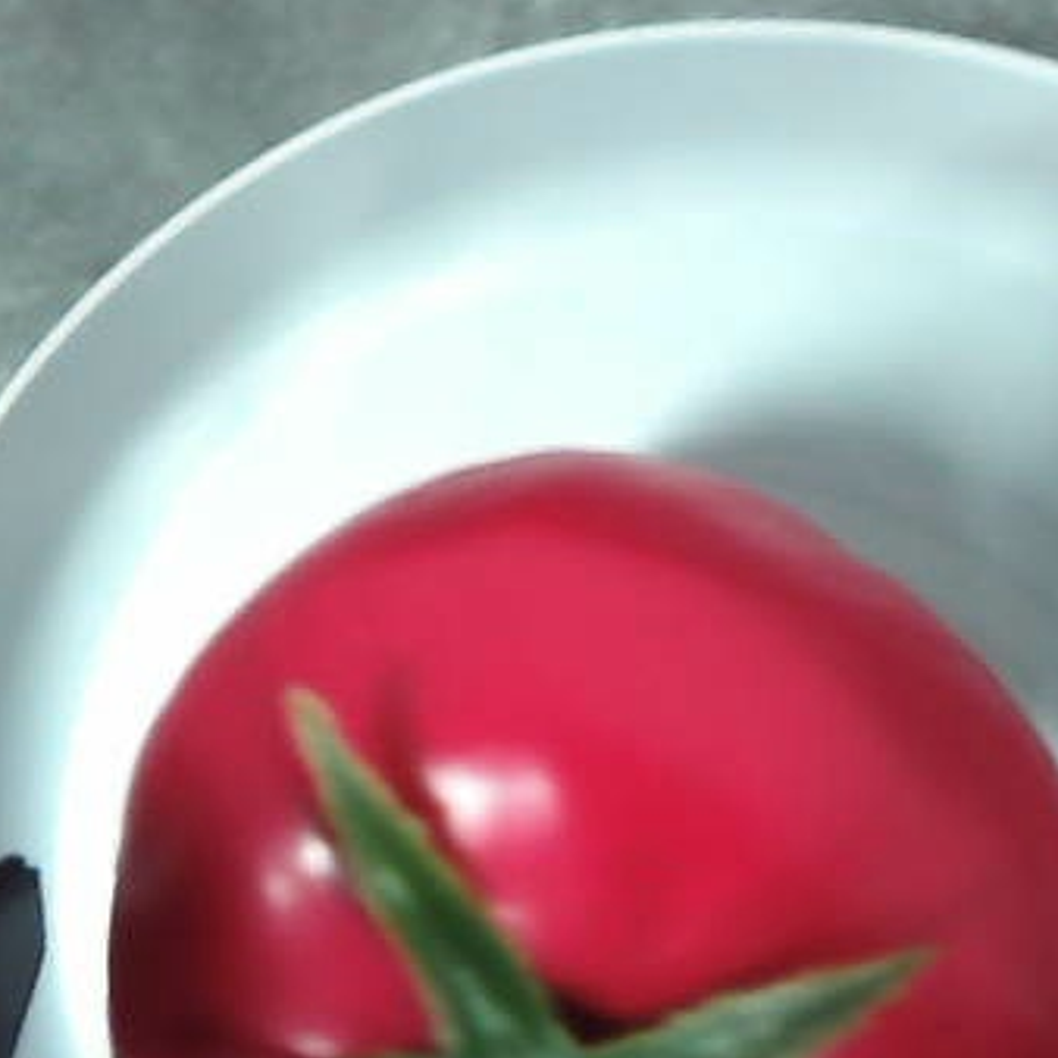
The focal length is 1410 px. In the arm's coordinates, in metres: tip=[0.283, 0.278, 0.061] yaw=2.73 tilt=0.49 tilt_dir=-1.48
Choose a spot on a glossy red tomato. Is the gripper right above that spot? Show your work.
Glossy red tomato: at (630, 843)
Spot straight below the gripper: (571, 898)
Error right in the picture ~ 0.013 m
Error up in the picture ~ 0.011 m
Picture right, in the arm's axes = (cos(yaw), sin(yaw)) = (cos(2.73), sin(2.73)) = (-0.916, 0.400)
Picture up, in the arm's axes = (-sin(yaw), cos(yaw)) = (-0.400, -0.916)
Move = error right * picture right + error up * picture up = 0.013 * (-0.916, 0.400) + 0.011 * (-0.400, -0.916) = (-0.016, -0.005) m
New position = tip + move = (0.283, 0.278) + (-0.016, -0.005) = (0.267, 0.273) m
Length of the move = sqrt((-0.016)**2 + (-0.005)**2) = 0.017 m
Lined up (within 0.02 m)? 0.017 < 0.02, so yes
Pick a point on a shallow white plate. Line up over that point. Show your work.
Shallow white plate: at (314, 342)
Spot straight below the gripper: (571, 898)
Error right in the picture ~ -0.034 m
Error up in the picture ~ 0.055 m
Picture right, in the arm's axes = (cos(yaw), sin(yaw)) = (cos(2.73), sin(2.73)) = (-0.916, 0.400)
Picture up, in the arm's axes = (-sin(yaw), cos(yaw)) = (-0.400, -0.916)
Move = error right * picture right + error up * picture up = -0.034 * (-0.916, 0.400) + 0.055 * (-0.400, -0.916) = (0.009, -0.064) m
New position = tip + move = (0.283, 0.278) + (0.009, -0.064) = (0.292, 0.214) m
Length of the move = sqrt(0.009**2 + (-0.064)**2) = 0.065 m
Already lined up (within 0.02 m)? 0.065 >= 0.02, so no
